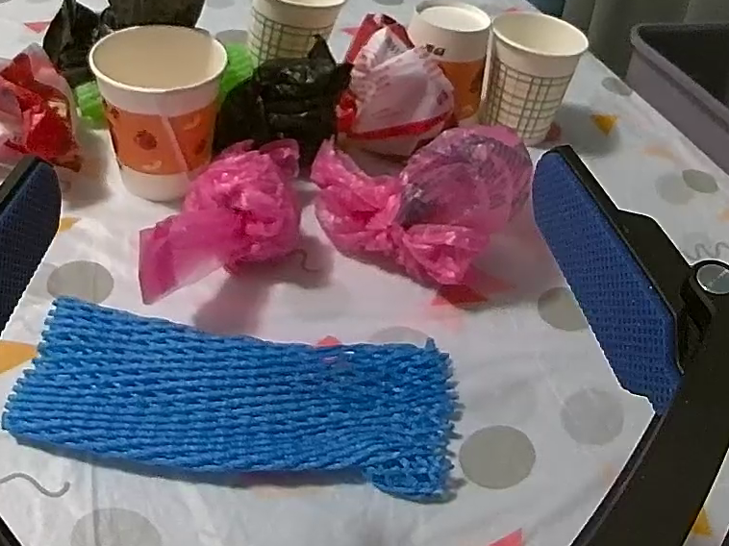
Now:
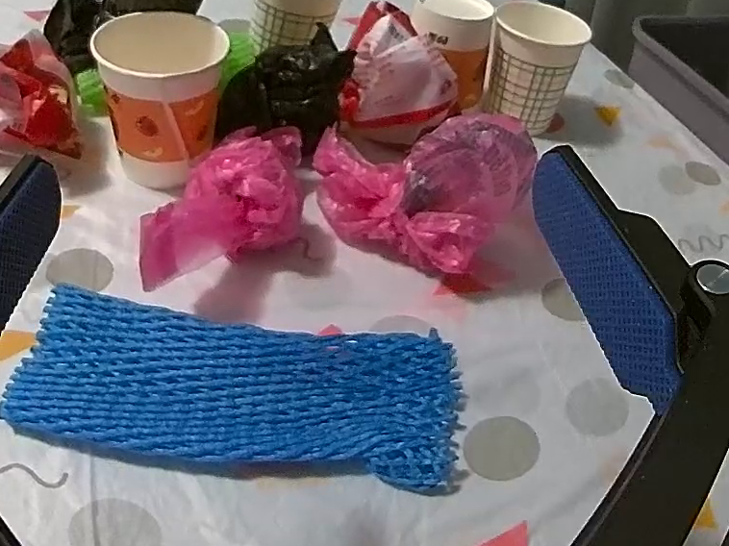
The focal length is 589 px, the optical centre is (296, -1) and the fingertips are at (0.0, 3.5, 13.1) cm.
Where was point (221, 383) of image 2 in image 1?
[220, 394]
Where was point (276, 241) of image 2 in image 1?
[274, 253]
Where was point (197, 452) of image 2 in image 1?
[197, 462]
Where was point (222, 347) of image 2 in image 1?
[220, 358]
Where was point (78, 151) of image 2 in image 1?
[77, 163]
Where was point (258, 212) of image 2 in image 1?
[256, 225]
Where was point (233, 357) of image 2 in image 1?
[231, 368]
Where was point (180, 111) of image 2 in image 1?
[178, 126]
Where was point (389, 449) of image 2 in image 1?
[386, 458]
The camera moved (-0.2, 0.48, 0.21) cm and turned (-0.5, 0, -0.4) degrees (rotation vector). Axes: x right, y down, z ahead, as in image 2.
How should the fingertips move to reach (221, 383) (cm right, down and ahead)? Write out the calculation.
Match in image 1: (220, 394)
Lens distortion: too large to triangulate
Depth ≈ 19.1 cm
Right of the camera ≈ -2.9 cm
Down from the camera ≈ 14.9 cm
From the fingertips = (right, down, depth) − fingertips = (-2.9, 14.9, 19.1) − (0.0, 3.5, 13.1) = (-2.9, 11.4, 6.0) cm
Is that point where the fingertips would close? no
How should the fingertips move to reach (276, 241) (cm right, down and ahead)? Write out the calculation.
Match in image 1: (274, 253)
Lens distortion: too large to triangulate
Depth ≈ 27.2 cm
Right of the camera ≈ -1.0 cm
Down from the camera ≈ 11.9 cm
From the fingertips = (right, down, depth) − fingertips = (-1.0, 11.9, 27.2) − (0.0, 3.5, 13.1) = (-1.0, 8.4, 14.1) cm
Is that point where the fingertips would close? no
